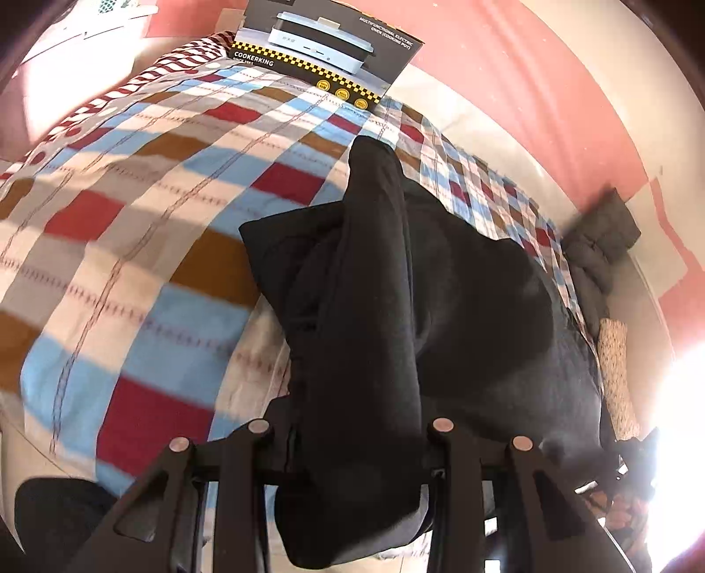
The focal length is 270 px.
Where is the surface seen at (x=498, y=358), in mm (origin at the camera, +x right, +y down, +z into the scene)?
(111, 42, 174)

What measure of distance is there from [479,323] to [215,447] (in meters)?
0.18

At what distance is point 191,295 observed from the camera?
17.9cm

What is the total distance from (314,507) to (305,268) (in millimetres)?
133

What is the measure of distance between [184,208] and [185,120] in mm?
192

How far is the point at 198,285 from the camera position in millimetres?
186

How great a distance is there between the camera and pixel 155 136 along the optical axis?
22.9cm

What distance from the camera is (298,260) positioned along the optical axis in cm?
17.5

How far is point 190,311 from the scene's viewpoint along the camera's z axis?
6.82 inches

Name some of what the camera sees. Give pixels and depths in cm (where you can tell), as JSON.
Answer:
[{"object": "large black garment", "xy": [375, 309], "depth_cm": 9.4}, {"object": "dark appliance box", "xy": [326, 49]}, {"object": "checked bedspread", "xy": [132, 247], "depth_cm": 16.7}]

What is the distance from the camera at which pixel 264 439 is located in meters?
0.07

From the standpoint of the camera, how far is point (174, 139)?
0.24 metres

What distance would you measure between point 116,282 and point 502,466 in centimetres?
24.4

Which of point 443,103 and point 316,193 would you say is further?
point 443,103

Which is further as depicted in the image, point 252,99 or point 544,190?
point 544,190

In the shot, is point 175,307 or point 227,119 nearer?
point 175,307

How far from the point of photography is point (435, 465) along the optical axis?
0.07 m

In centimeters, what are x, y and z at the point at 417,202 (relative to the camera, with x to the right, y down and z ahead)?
(6.8, -9.7, 24.6)
